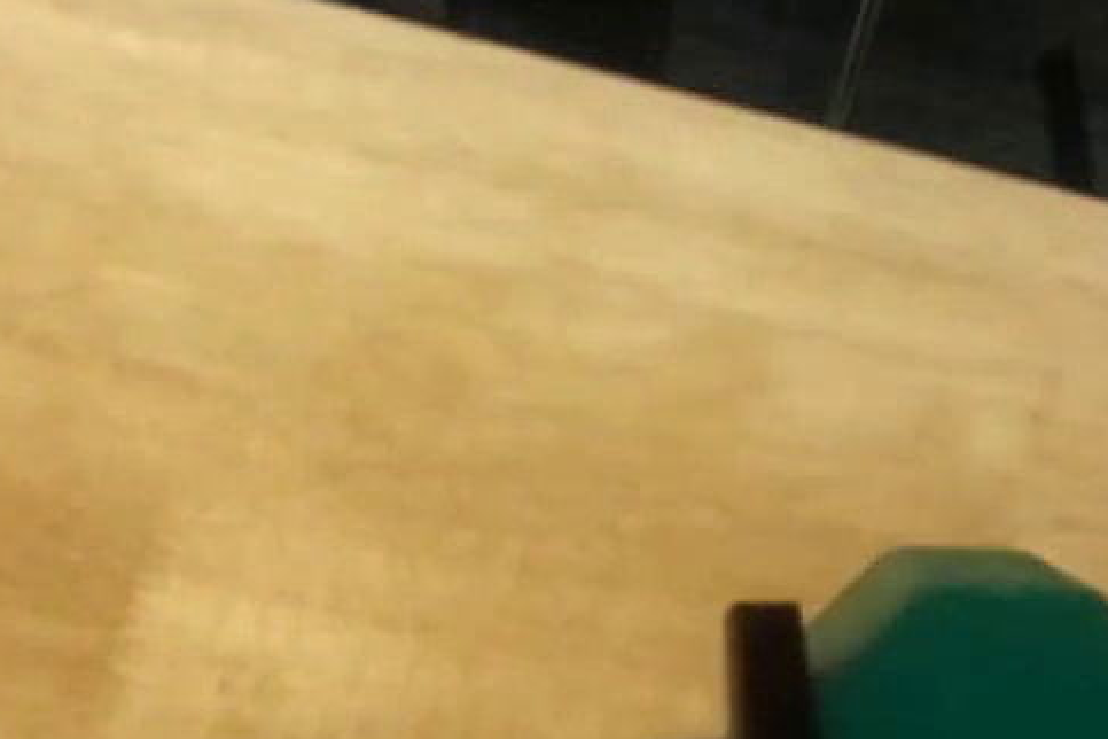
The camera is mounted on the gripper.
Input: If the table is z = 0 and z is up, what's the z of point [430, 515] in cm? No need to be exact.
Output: 0
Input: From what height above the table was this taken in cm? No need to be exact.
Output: 29
